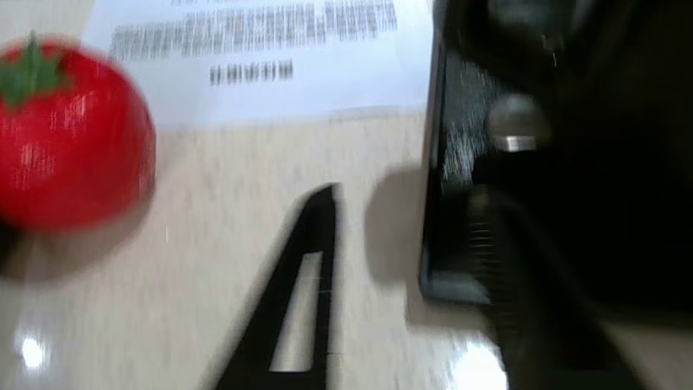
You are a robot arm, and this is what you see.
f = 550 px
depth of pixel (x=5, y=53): 21.1 centimeters
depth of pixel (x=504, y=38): 21.0 centimeters
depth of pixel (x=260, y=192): 24.8 centimeters
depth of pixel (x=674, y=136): 19.9 centimeters
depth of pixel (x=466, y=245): 22.1 centimeters
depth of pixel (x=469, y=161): 24.6 centimeters
